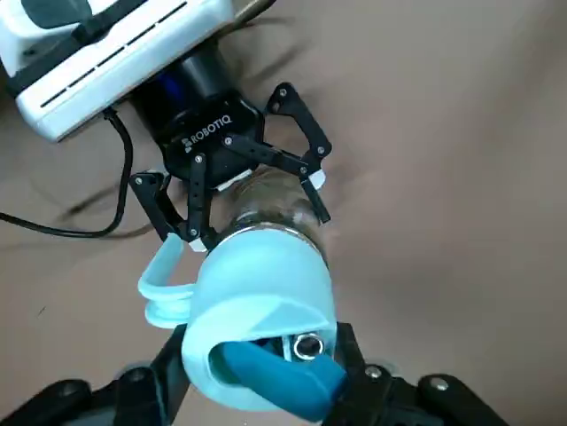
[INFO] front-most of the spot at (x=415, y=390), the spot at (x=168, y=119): the spot at (x=415, y=390)
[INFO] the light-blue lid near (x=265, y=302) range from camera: 117 millimetres
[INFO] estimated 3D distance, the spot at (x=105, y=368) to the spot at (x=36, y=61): 311 millimetres
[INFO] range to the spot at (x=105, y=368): 358 millimetres
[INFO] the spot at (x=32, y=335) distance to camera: 350 millimetres
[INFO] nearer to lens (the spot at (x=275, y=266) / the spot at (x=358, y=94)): the spot at (x=275, y=266)
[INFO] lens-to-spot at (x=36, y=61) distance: 168 millimetres
